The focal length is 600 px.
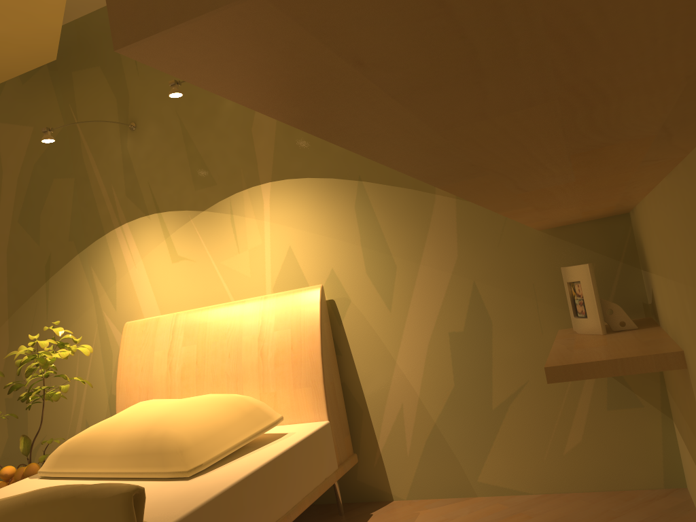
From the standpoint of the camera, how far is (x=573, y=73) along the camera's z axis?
0.36 m

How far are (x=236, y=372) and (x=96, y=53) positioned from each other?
1.71m

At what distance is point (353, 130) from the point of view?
1.31ft

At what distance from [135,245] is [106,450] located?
3.66 ft

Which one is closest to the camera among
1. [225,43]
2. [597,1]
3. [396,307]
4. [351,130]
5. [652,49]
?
[225,43]

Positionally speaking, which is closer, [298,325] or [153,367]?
[298,325]

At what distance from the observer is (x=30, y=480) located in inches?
84.3

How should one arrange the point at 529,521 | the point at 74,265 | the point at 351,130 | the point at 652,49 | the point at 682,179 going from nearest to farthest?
1. the point at 652,49
2. the point at 351,130
3. the point at 682,179
4. the point at 529,521
5. the point at 74,265

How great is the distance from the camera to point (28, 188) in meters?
3.09

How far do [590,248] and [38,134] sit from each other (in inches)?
105

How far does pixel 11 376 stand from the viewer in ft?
10.3

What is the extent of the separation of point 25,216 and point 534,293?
253 centimetres

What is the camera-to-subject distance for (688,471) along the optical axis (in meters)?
1.85

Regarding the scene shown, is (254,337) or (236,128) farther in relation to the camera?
(236,128)

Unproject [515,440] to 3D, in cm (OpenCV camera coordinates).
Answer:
(61, 66, 220)

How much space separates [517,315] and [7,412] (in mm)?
2661

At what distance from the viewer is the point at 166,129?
109 inches

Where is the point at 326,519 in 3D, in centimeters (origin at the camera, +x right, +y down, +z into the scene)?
(-8, 99, 231)

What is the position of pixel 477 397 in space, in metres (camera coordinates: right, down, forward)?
(0.48, 0.51, 2.25)

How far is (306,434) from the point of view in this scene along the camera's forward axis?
2.07m

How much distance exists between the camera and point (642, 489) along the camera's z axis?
6.72 feet

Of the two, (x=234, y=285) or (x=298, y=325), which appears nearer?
(x=298, y=325)

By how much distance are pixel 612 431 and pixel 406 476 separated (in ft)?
2.57
